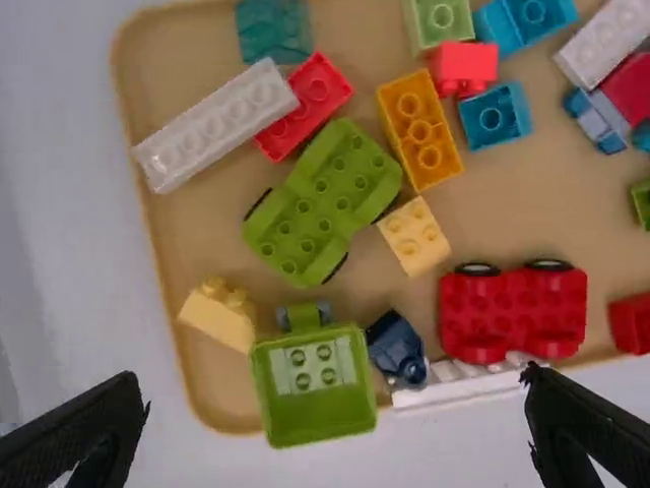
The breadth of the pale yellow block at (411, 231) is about 31 mm.
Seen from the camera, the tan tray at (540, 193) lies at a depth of 264 mm.
